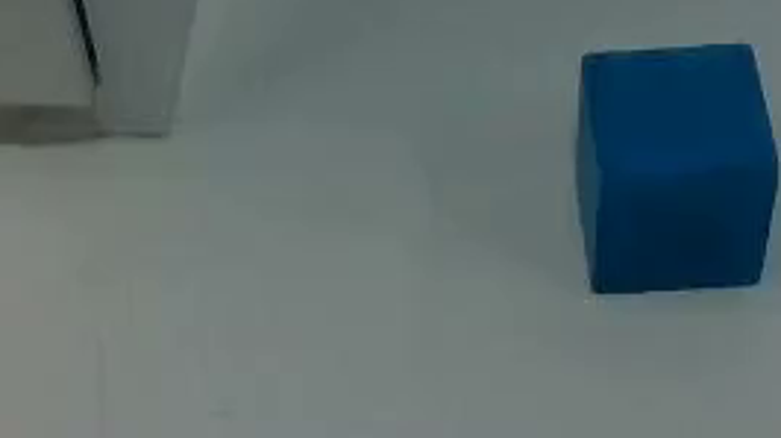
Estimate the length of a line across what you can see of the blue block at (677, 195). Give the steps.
True size: about 6.9 cm
Opposite edges: (670, 49), (683, 292)
Apparent size = sqrt((683 - 670)^2 + (292 - 49)^2) = 243 px
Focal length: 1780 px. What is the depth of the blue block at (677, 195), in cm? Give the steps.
Distance = focal length * true size / apparent size = 1780 * 6.9 / 243 = 50.5 cm
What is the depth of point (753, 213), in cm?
48.9
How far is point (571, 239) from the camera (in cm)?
52.8
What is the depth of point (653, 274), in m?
0.508
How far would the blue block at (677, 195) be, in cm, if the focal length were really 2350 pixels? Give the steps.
Distance = focal length * true size / apparent size = 2350 * 6.9 / 243 = 66.7 cm
